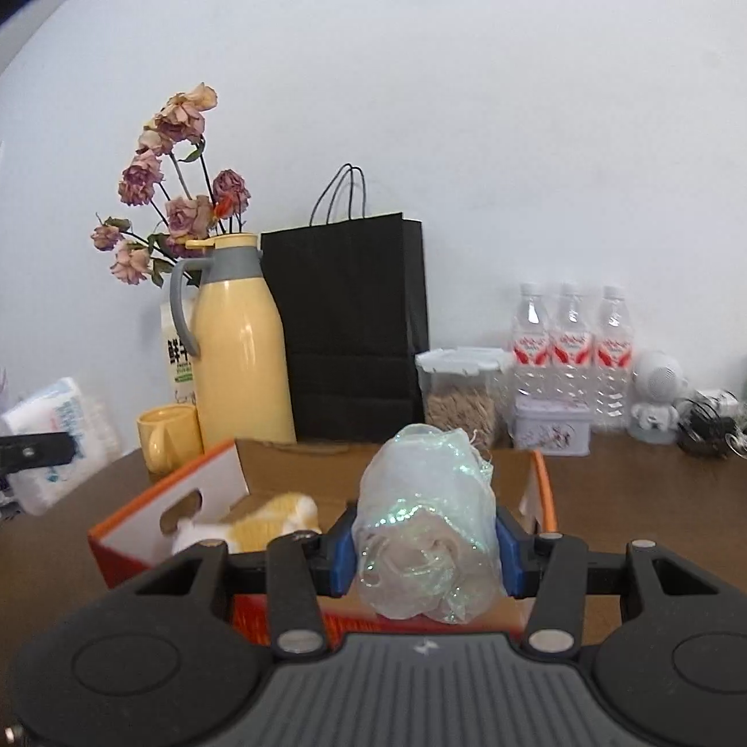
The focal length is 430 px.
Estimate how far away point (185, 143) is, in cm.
67.1
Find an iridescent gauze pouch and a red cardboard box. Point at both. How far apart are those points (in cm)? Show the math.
Iridescent gauze pouch: at (427, 523), depth ≈ 11.1 cm
Red cardboard box: at (140, 535), depth ≈ 29.4 cm
Offset in the image plane ≈ 25.6 cm
Depth offset = 29.4 - 11.1 = 18.3 cm
Distance = √(offset in the image plane² + depth offset²) = √(25.6² + 18.3²) = 31.5 cm
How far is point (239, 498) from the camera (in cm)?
44.9
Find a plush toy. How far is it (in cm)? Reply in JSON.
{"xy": [255, 518], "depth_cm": 30.5}
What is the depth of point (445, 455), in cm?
13.1
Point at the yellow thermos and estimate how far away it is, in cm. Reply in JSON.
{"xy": [243, 357], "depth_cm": 51.5}
